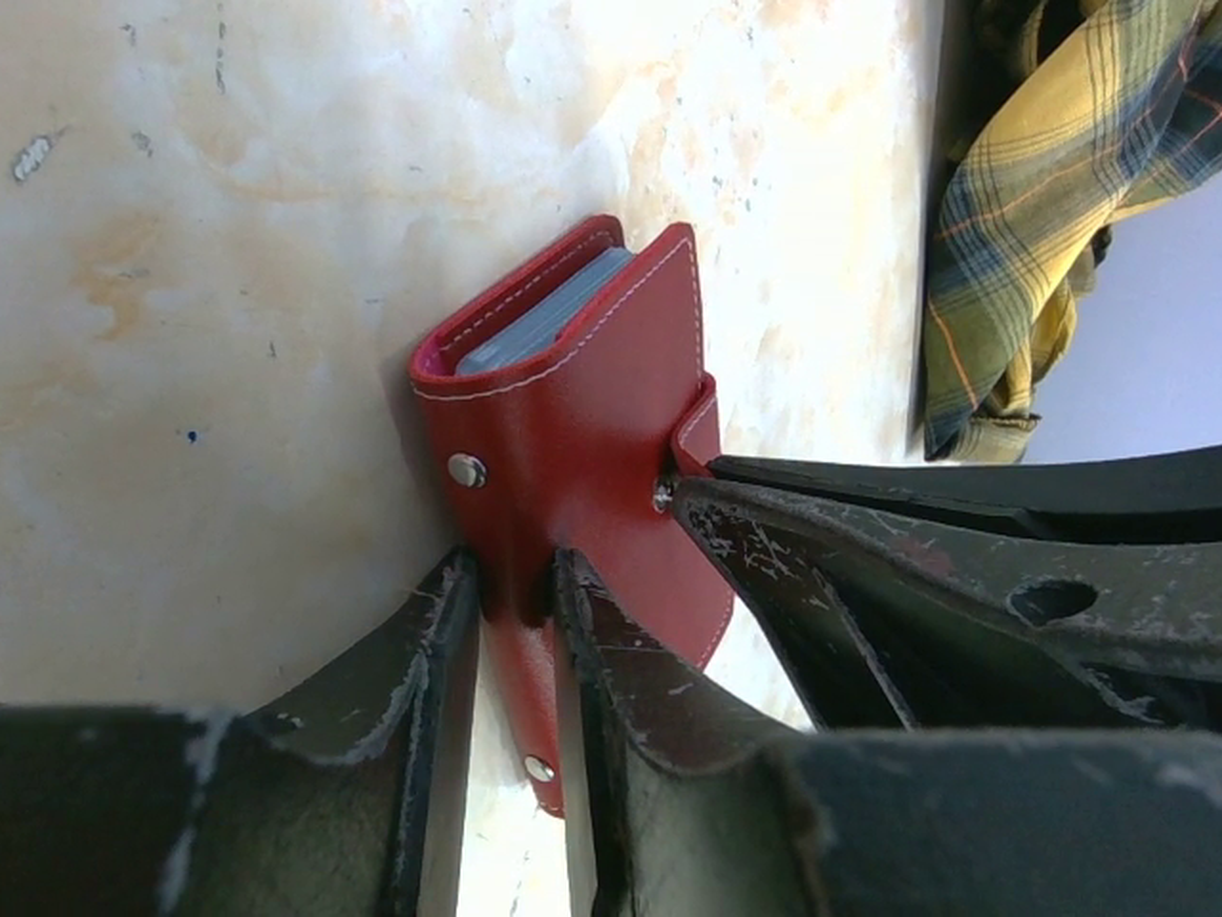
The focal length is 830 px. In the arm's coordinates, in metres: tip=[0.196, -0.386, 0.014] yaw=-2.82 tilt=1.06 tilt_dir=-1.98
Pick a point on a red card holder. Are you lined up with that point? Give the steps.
Red card holder: at (558, 430)
Spot straight below the gripper: (508, 566)
Error right in the picture ≈ -0.003 m
Error up in the picture ≈ 0.025 m
Picture right, in the arm's axes = (cos(yaw), sin(yaw)) = (cos(-2.82), sin(-2.82)) = (-0.949, -0.316)
Picture up, in the arm's axes = (-sin(yaw), cos(yaw)) = (0.316, -0.949)
Move = error right * picture right + error up * picture up = -0.003 * (-0.949, -0.316) + 0.025 * (0.316, -0.949) = (0.011, -0.023) m
New position = tip + move = (0.196, -0.386) + (0.011, -0.023) = (0.207, -0.409) m
Length of the move = sqrt(0.011^2 + (-0.023)^2) = 0.025 m
Lined up (within 0.02 m)? 0.025 >= 0.02, so no
